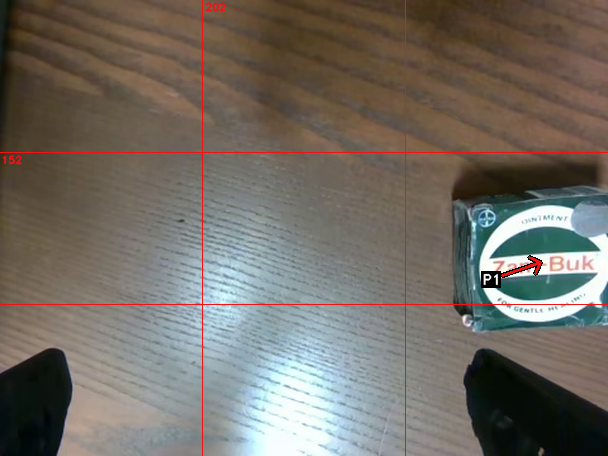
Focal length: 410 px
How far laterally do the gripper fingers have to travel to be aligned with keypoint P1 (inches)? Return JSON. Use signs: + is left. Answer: {"left_in": -5.0}
